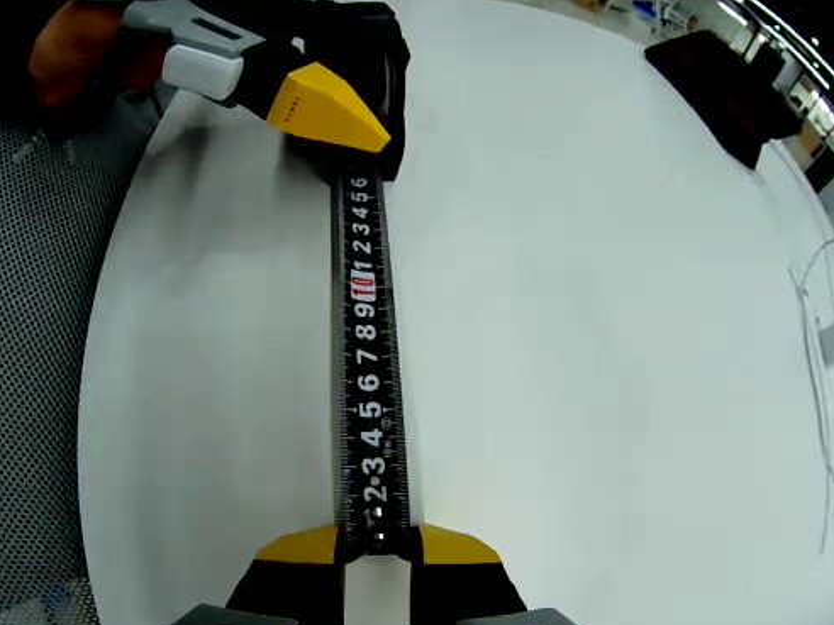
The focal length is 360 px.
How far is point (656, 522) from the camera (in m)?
0.121
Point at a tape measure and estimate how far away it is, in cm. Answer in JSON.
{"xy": [377, 525], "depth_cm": 10.8}
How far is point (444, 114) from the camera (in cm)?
19.2
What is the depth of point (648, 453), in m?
0.131
